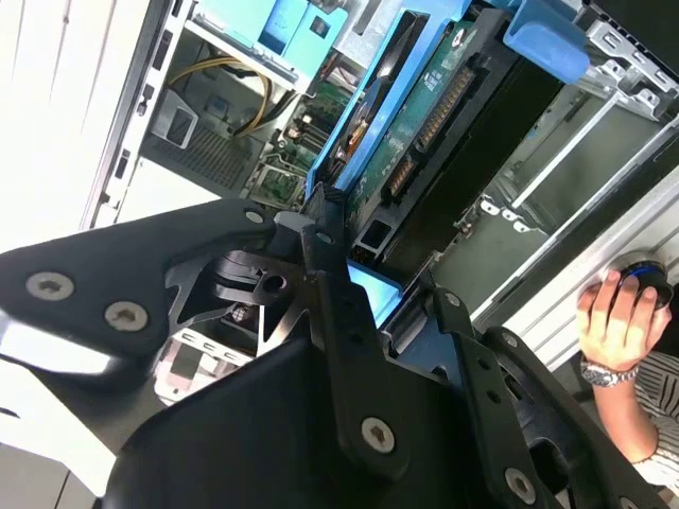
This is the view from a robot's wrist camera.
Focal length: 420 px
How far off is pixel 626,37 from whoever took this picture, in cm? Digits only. 26.0
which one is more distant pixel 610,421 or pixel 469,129 pixel 610,421
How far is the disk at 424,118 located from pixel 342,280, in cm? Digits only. 5.3
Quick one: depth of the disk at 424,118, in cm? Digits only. 11.6
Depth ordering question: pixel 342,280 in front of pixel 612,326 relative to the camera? yes
